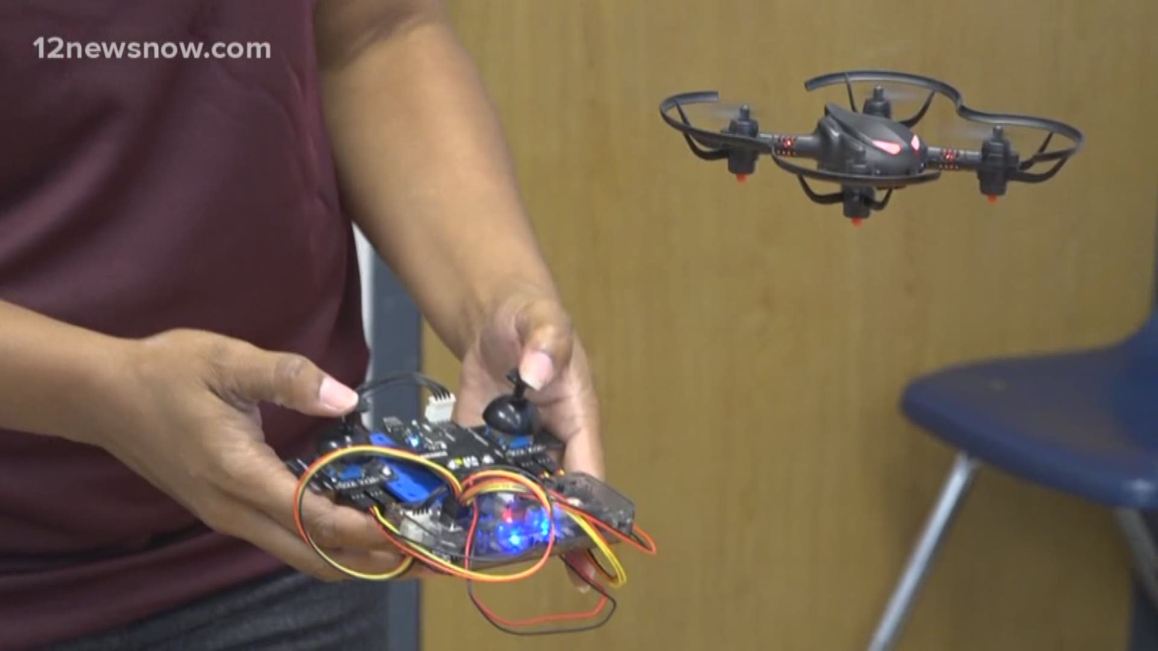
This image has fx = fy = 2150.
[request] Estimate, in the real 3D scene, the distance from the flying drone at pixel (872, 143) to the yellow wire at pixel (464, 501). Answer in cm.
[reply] Roughly 22 cm
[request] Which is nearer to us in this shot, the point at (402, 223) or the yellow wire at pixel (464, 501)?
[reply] The yellow wire at pixel (464, 501)
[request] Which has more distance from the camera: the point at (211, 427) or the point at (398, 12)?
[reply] The point at (398, 12)
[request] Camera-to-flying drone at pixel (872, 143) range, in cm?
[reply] Roughly 87 cm
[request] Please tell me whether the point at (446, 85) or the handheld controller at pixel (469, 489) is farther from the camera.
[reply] The point at (446, 85)
